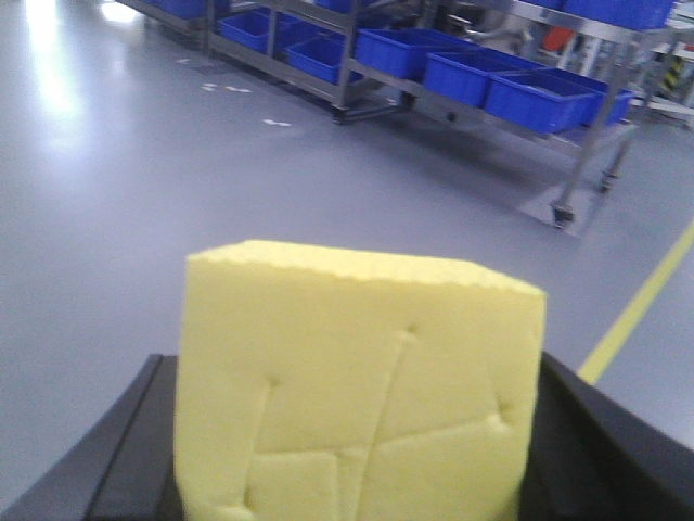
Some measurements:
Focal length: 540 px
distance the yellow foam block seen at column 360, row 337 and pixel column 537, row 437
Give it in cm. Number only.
4.0
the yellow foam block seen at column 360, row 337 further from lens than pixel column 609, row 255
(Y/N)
N
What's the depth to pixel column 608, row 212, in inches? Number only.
99.8
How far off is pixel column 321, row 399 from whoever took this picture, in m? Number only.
0.082
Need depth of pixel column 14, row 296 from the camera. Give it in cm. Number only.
154.7
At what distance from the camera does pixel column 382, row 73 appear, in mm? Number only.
2816
